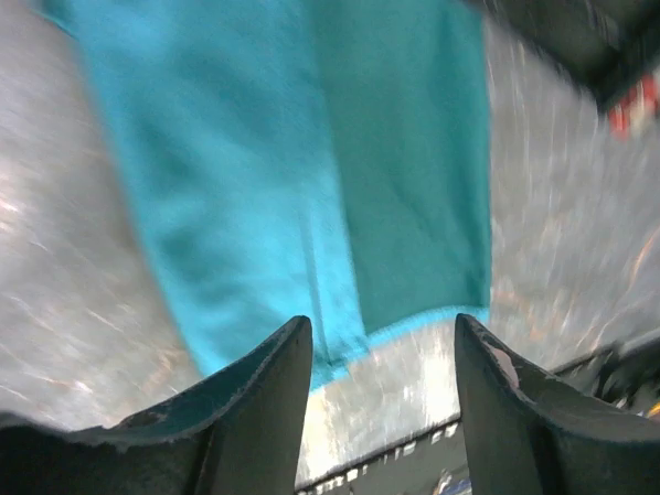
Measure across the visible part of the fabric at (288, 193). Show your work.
Real size ≈ 16.4 cm
Endpoints: (126, 193), (487, 193)
Size in pixels = 487 - 126 = 361 px
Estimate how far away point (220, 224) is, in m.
0.202
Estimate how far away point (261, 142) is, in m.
0.196
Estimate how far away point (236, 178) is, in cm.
19.7
